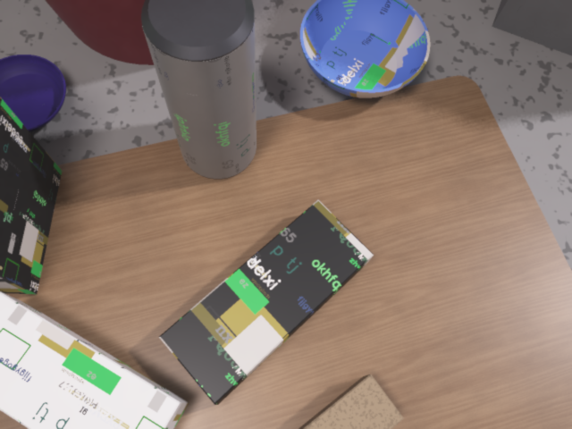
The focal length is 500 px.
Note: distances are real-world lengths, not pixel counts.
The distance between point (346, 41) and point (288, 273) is 199 mm.
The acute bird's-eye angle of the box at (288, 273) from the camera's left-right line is 43°.
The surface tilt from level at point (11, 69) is 49°.
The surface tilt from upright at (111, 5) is 10°.
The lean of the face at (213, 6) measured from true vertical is 90°.
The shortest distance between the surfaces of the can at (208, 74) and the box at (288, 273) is 55 mm.
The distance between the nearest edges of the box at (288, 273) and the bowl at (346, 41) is 83 mm.
